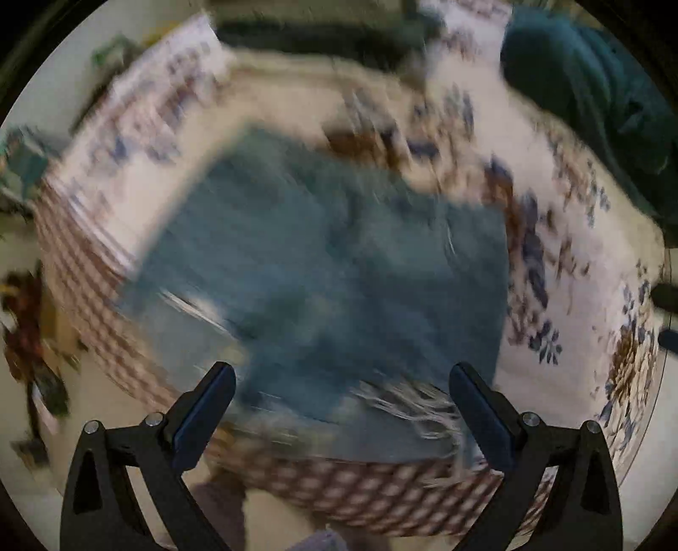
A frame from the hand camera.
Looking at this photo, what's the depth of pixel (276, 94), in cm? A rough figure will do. About 29 centimetres
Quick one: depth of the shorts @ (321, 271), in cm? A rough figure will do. About 25 centimetres
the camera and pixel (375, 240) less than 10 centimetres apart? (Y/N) N
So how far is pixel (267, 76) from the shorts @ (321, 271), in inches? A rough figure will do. About 13 inches
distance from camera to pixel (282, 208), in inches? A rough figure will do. About 10 inches
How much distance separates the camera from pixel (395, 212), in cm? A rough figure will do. About 26 centimetres
